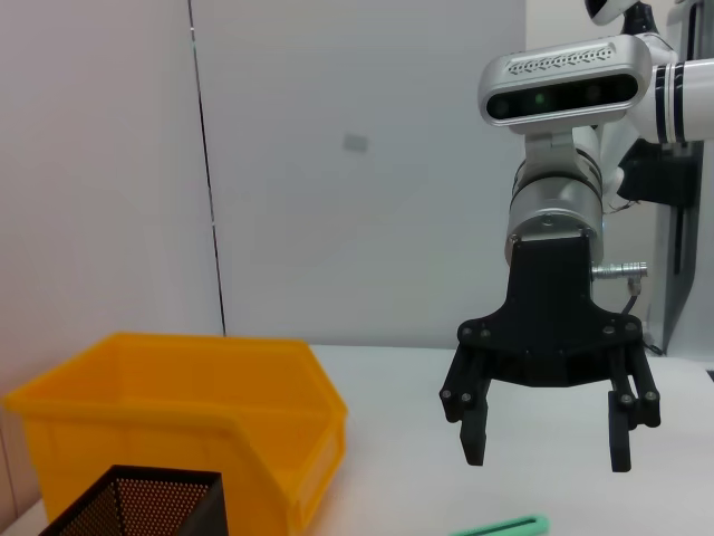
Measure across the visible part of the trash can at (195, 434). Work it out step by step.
Real span ≈ 24.4 cm
Edges: (23, 426), (344, 441)
Span in the image = √((344 − 23)² + (441 − 426)²) = 321 px
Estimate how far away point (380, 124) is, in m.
0.837
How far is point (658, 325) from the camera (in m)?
2.104
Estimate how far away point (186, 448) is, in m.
0.468
